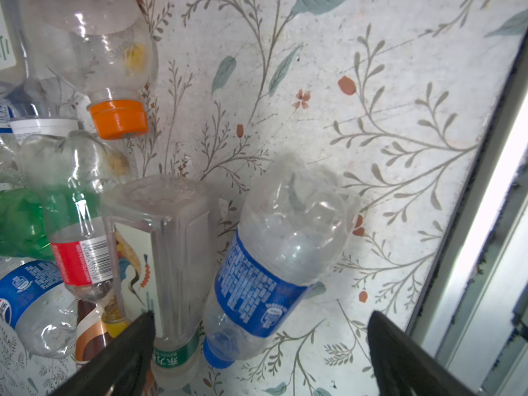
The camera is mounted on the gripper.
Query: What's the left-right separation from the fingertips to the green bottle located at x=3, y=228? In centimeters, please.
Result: 20.3 centimeters left.
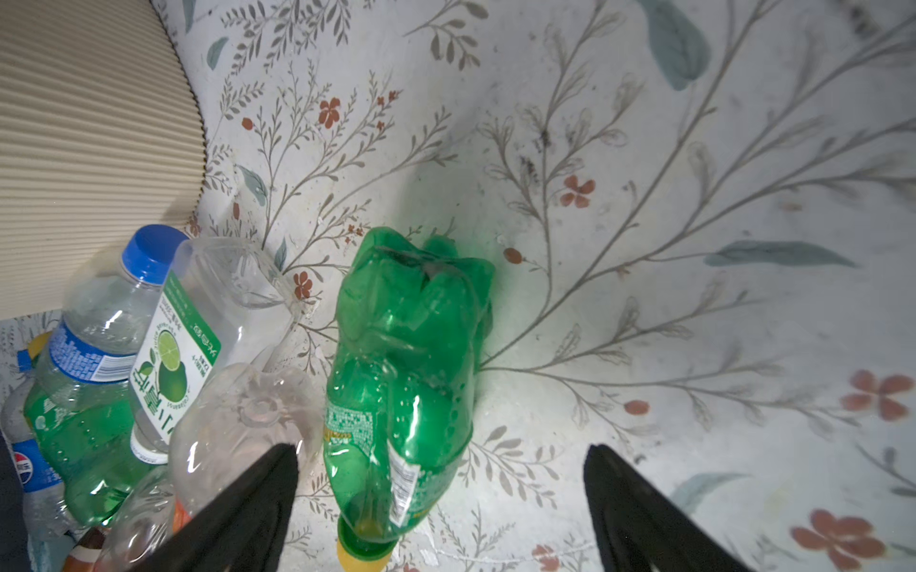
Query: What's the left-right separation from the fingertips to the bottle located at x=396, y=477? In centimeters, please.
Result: 1.4 centimeters left.
